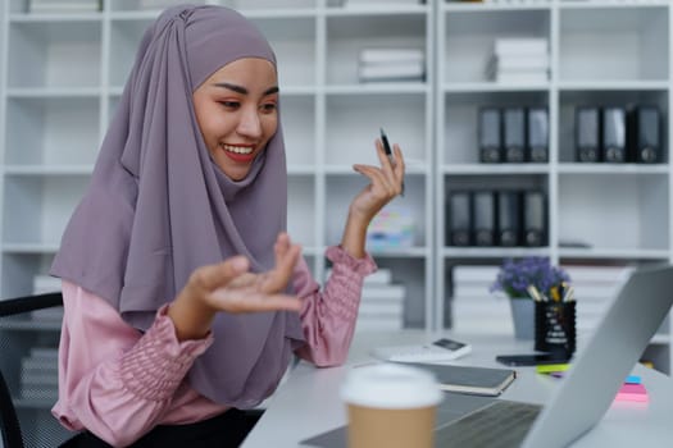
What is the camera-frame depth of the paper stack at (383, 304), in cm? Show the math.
Edges: (380, 268), (380, 331)
Actual size across the view ≈ 24.4 cm
Apparent size = 331 - 268 = 63 px
Focal length ≈ 660 px
Depth = focal length · actual size / apparent size = 660 · 24.4 / 63 = 255.6 cm
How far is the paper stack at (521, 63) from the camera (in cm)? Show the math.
Edges: (487, 67), (549, 66)
Actual size across the view ≈ 24.0 cm
Apparent size = √((549 - 487)² + (67 - 66)²) = 62 px
Depth = focal length · actual size / apparent size = 660 · 24.0 / 62 = 255.5 cm
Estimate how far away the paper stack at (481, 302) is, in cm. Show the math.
Edges: (482, 265), (482, 334)
Actual size across the view ≈ 26.2 cm
Apparent size = 334 - 265 = 69 px
Depth = focal length · actual size / apparent size = 660 · 26.2 / 69 = 250.6 cm
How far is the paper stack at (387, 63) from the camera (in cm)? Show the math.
Edges: (358, 65), (425, 65)
Actual size across the view ≈ 26.6 cm
Apparent size = 425 - 358 = 67 px
Depth = focal length · actual size / apparent size = 660 · 26.6 / 67 = 262.0 cm
